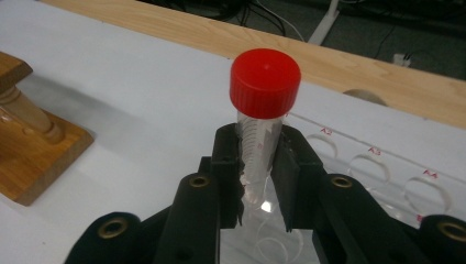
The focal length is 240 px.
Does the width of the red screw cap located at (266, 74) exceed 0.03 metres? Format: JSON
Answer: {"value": false}
